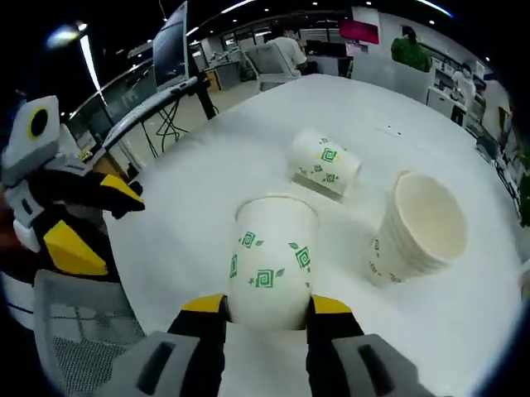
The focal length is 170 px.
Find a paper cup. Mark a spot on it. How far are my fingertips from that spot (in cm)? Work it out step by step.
Where the fingertips would meet: at (279, 283), depth ≈ 12.8 cm
Paper cup: at (275, 248), depth ≈ 9.6 cm
Ahead = object depth − fingertip depth = 9.6 − 12.8 = -3.2 cm
Right of the fingertips ≈ -0.6 cm
Down from the fingertips ≈ -3.5 cm
Total distance = √(ahead² + right² + down²) = √((-3.2)² + (-0.6)² + (-3.5)²) = 4.8 cm
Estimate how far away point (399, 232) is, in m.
0.081
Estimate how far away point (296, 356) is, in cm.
12.3
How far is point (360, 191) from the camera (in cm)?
22.3
